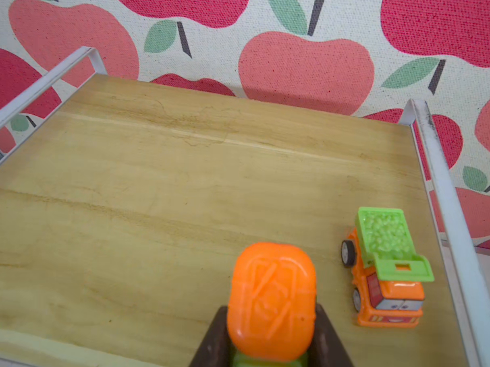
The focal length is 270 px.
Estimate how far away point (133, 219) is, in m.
0.16
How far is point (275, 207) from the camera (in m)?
0.17
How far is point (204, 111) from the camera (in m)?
0.23
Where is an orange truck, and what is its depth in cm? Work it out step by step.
Position in the image: (389, 271)
Edges: (352, 276), (425, 257)
Size in pixels = √((425 − 352)² + (276 − 257)²) = 75 px
True size ≈ 3.5 cm
Distance from the camera = focal length × true size ÷ size in pixels = 270 × 3.5 ÷ 75 = 12.6 cm
